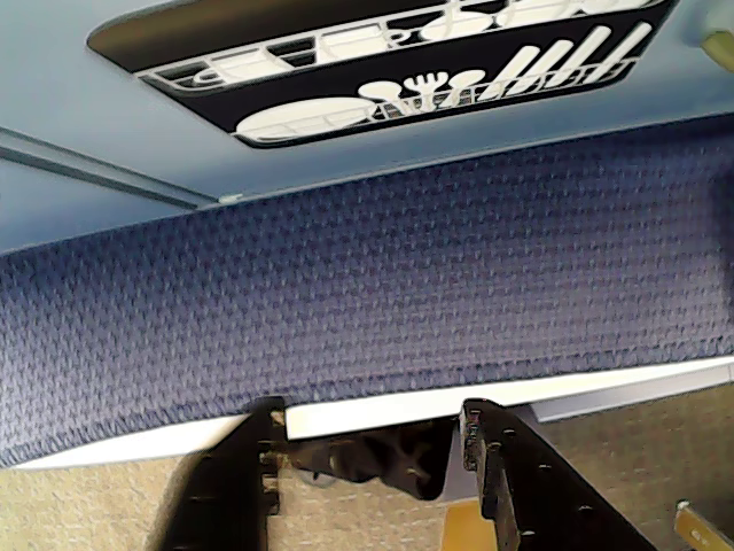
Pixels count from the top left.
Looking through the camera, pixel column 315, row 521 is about 108 cm away.
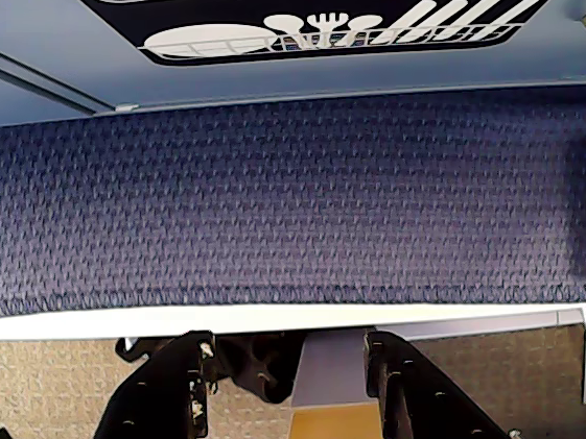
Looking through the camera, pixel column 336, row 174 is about 34 cm away.
